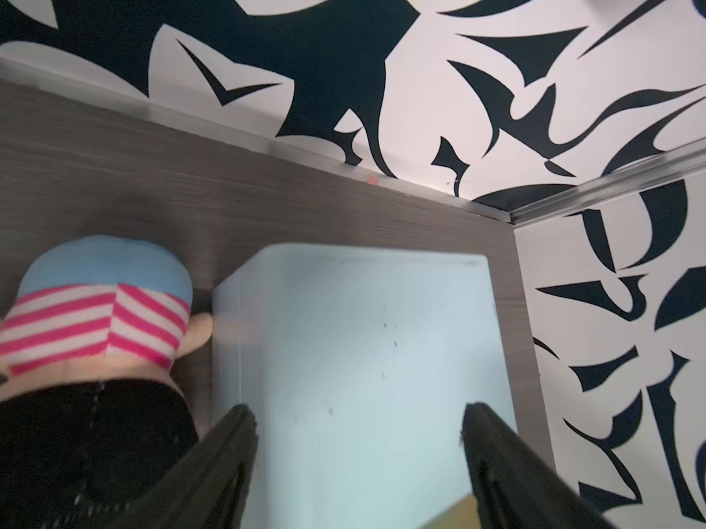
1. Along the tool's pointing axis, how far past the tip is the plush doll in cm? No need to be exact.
Approx. 6 cm
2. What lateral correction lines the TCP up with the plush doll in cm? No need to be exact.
14 cm left
